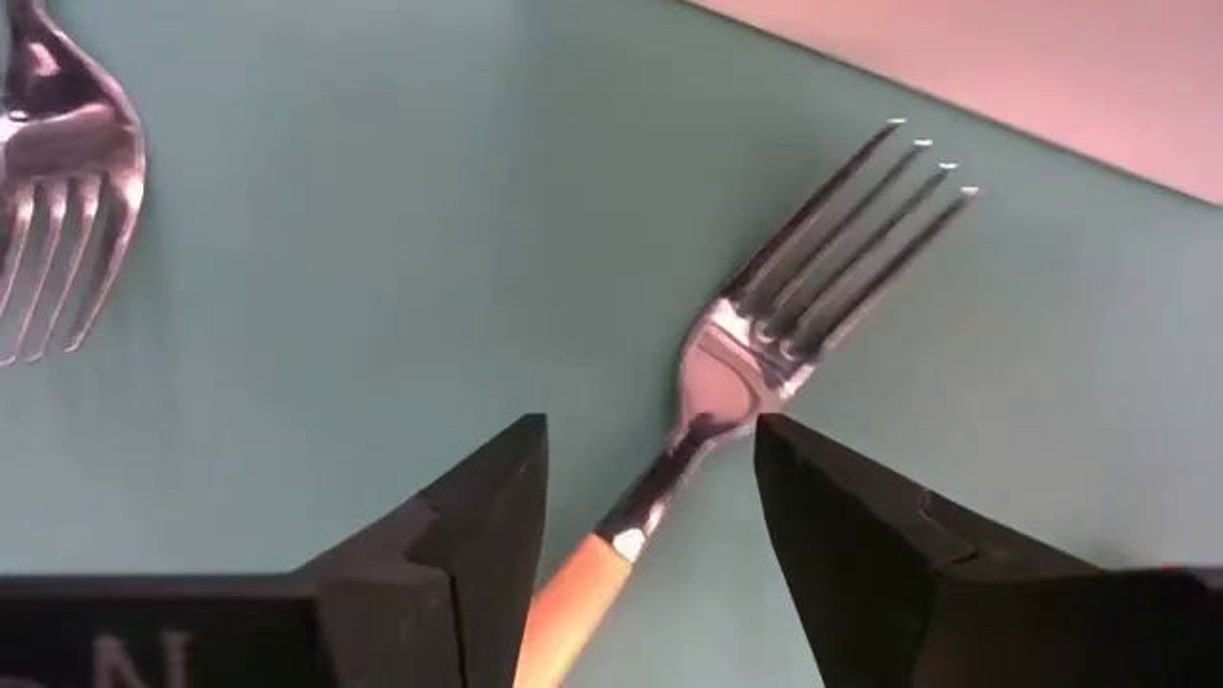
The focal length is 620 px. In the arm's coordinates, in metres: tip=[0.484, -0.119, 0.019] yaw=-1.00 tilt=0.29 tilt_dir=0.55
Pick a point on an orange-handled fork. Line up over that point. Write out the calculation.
Orange-handled fork: at (755, 390)
Going straight down, the gripper lands at: (660, 424)
Offset right in the image ≈ 0.019 m
Offset up in the image ≈ 0.008 m
Image right, in the arm's axes = (cos(yaw), sin(yaw)) = (cos(-1.00), sin(-1.00)) = (0.540, -0.841)
Image up, in the arm's axes = (-sin(yaw), cos(yaw)) = (0.841, 0.540)
Move = offset right × image right + offset up × image up = 0.019 × (0.540, -0.841) + 0.008 × (0.841, 0.540) = (0.017, -0.012) m
New position = tip + move = (0.484, -0.119) + (0.017, -0.012) = (0.501, -0.131) m
Length of the move = √(0.017² + (-0.012)²) = 0.021 m
Lined up before the move (within 0.02 m)? 0.021 ≥ 0.02, so no
